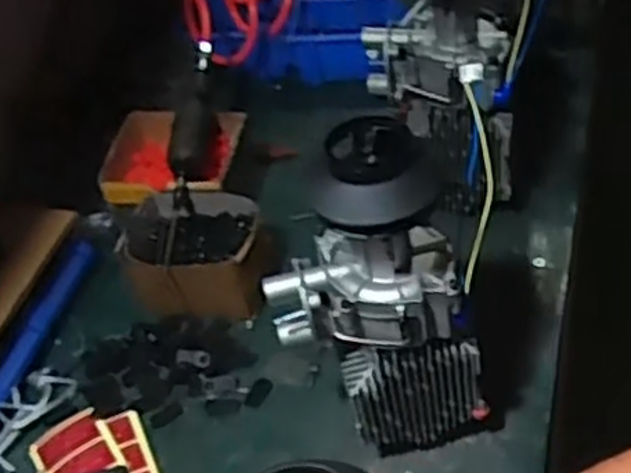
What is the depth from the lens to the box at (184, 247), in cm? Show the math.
Edges: (116, 251), (270, 251)
Actual size parallel to the image plane ≈ 17.3 cm
Size in the image = 270 − 116 = 154 px
Focal length ≈ 870 px
Depth = focal length × actual size ÷ size in the image = 870 × 17.3 ÷ 154 = 97.7 cm
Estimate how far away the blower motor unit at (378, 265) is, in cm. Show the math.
Edges: (390, 114), (380, 455)
Actual size parallel to the image plane ≈ 29.6 cm
Size in the image = √((390 − 380)² + (455 − 114)²) = 341 px
Depth = focal length × actual size ÷ size in the image = 870 × 29.6 ÷ 341 = 75.5 cm
